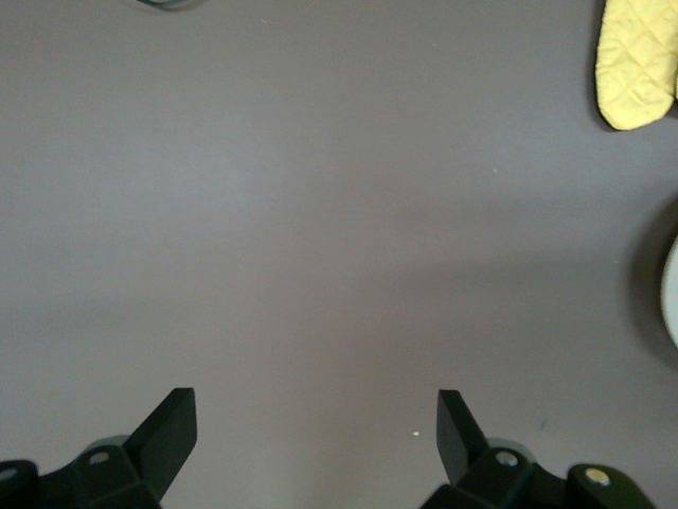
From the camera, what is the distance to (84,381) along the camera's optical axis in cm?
61.0

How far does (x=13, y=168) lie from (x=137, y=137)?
18.0 cm

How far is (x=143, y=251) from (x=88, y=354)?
18.2cm

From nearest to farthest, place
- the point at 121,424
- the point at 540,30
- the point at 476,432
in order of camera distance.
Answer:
the point at 476,432
the point at 540,30
the point at 121,424

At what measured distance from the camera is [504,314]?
57.8 centimetres

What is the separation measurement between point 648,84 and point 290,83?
44.9cm

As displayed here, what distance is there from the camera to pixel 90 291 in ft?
1.923

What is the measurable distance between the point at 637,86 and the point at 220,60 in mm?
527

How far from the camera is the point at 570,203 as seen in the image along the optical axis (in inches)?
21.64

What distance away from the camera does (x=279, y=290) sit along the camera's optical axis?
578 millimetres

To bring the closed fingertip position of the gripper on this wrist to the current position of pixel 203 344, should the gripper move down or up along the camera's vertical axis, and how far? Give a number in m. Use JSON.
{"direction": "down", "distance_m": 0.061}

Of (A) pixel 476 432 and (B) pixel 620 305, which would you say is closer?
(A) pixel 476 432

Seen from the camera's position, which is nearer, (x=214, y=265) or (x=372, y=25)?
(x=372, y=25)

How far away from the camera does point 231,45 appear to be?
525mm

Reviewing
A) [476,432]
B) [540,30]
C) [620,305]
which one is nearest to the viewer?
[476,432]

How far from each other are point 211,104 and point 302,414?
0.455 m

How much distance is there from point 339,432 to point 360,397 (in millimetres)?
65

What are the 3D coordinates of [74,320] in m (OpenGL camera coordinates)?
(-0.391, -0.090, -0.594)

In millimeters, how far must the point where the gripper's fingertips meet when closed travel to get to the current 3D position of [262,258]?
424

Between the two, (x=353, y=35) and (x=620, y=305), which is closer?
(x=353, y=35)

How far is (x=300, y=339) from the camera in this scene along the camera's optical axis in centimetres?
59.0

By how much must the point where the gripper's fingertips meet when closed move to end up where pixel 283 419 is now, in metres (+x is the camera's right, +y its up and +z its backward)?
(-0.078, -0.178, -0.449)

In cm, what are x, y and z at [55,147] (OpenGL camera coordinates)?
(-38.9, 15.1, -55.2)

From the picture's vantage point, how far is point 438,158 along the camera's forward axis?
544mm

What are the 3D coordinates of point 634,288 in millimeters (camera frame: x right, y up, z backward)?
(407, -42, -567)

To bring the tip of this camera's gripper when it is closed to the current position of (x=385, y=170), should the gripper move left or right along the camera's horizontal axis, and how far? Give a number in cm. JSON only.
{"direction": "right", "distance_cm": 6.7}

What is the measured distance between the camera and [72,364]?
0.606m
